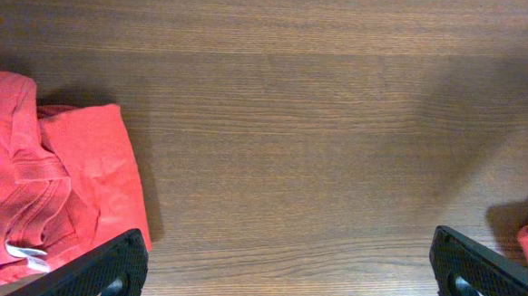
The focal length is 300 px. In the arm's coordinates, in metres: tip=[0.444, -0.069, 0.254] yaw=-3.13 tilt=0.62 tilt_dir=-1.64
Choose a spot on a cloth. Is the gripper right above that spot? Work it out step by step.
Cloth: at (71, 193)
Where the gripper would land: (277, 202)
Offset right in the image ≈ -0.223 m
Offset up in the image ≈ 0.009 m
Image right, in the arm's axes = (cos(yaw), sin(yaw)) = (cos(-3.13), sin(-3.13)) = (-1.000, -0.012)
Image up, in the arm's axes = (-sin(yaw), cos(yaw)) = (0.012, -1.000)
Move = offset right × image right + offset up × image up = -0.223 × (-1.000, -0.012) + 0.009 × (0.012, -1.000) = (0.223, -0.006) m
Goal = tip + move = (0.444, -0.069) + (0.223, -0.006) = (0.667, -0.075) m
Distance to move = √(0.223² + (-0.006)²) = 0.223 m
Lined up (within 0.02 m)? 0.223 ≥ 0.02, so no
